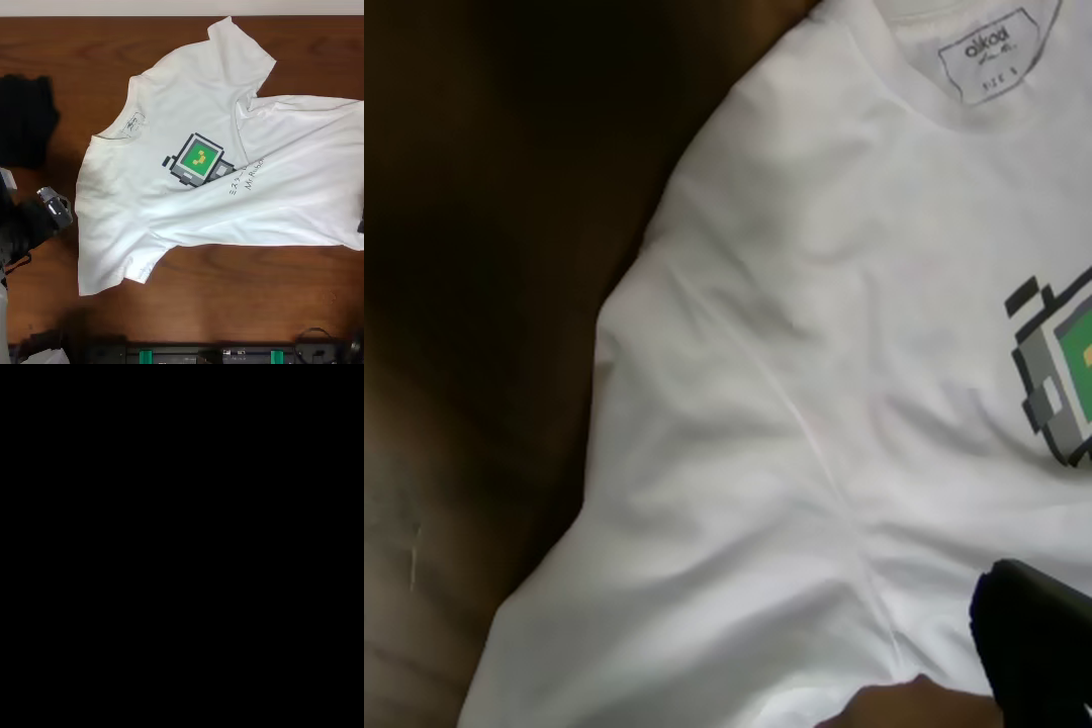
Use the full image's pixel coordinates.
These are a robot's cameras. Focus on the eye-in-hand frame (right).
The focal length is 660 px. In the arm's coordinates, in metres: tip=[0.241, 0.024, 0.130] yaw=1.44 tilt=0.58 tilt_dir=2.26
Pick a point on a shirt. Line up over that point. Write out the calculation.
Shirt: at (926, 407)
Spot straight below the gripper: (497, 445)
Offset right in the image ~ 0.190 m
Offset up in the image ~ 0.006 m
Image right, in the arm's axes = (cos(yaw), sin(yaw)) = (cos(1.44), sin(1.44)) = (0.130, 0.991)
Image up, in the arm's axes = (-sin(yaw), cos(yaw)) = (-0.991, 0.130)
Move = offset right * image right + offset up * image up = 0.190 * (0.130, 0.991) + 0.006 * (-0.991, 0.130) = (0.019, 0.189) m
New position = tip + move = (0.241, 0.024) + (0.019, 0.189) = (0.260, 0.213) m
Distance to move = sqrt(0.019**2 + 0.189**2) = 0.190 m
Lined up to begin with (within 0.02 m)? 0.190 >= 0.02, so no
